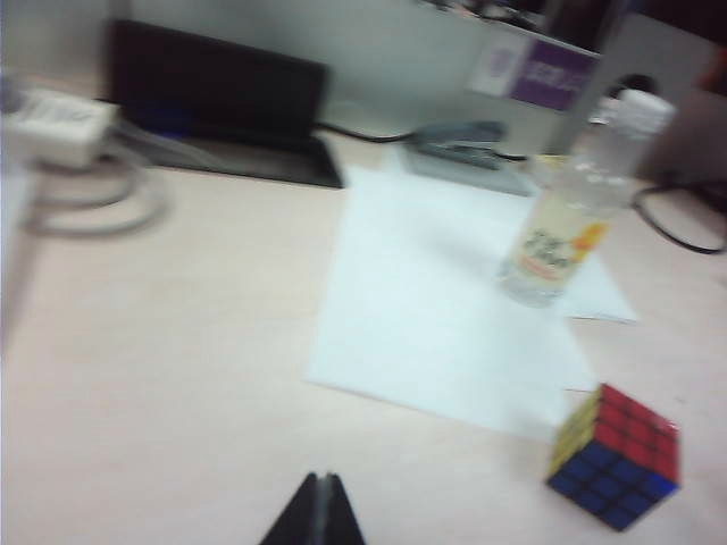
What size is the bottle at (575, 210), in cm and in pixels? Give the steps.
Actual span ~ 20.5 cm
Endpoints: (512, 295), (660, 99)
Span in the image = sqrt((660 - 512)**2 + (295 - 99)**2) = 246 px
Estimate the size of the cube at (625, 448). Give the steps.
Actual span ~ 7.9 cm
Endpoints: (586, 508), (650, 410)
Span in the image = sqrt((650 - 586)**2 + (508 - 410)**2) = 117 px
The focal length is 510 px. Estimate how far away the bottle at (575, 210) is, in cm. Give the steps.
Depth = focal length * actual span / span in the image = 510 * 20.5 / 246 = 42.5 cm
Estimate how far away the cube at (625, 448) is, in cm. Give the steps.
Depth = focal length * actual span / span in the image = 510 * 7.9 / 117 = 34.4 cm
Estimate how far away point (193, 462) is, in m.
0.29
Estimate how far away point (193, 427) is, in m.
0.30
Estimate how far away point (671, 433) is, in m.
0.34
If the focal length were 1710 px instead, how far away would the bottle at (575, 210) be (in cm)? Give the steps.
Depth = focal length * actual span / span in the image = 1710 * 20.5 / 246 = 142.5 cm
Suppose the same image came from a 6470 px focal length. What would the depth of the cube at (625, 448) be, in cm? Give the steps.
Depth = focal length * actual span / span in the image = 6470 * 7.9 / 117 = 436.9 cm
